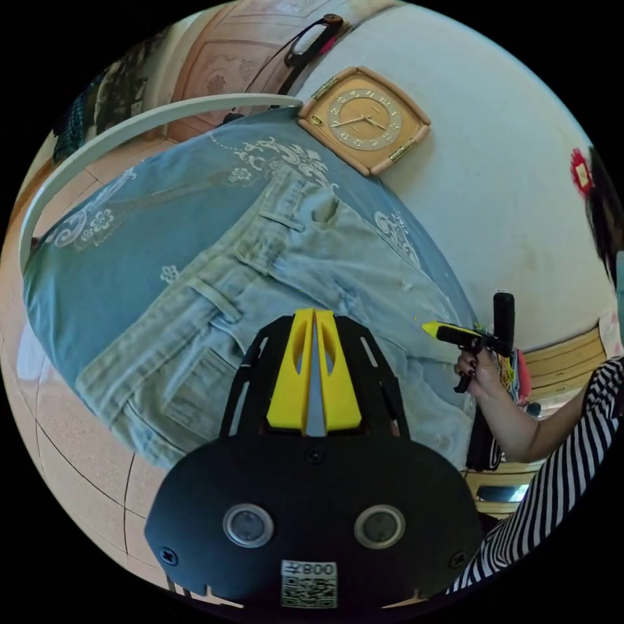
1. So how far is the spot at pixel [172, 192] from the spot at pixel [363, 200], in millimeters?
559 mm
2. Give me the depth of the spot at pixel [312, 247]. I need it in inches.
13.4 in
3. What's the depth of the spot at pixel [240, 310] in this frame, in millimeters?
235 mm
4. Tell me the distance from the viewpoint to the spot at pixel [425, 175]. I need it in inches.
24.0 in
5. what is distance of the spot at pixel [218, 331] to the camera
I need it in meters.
0.214 m
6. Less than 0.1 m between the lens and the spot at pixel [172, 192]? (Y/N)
N
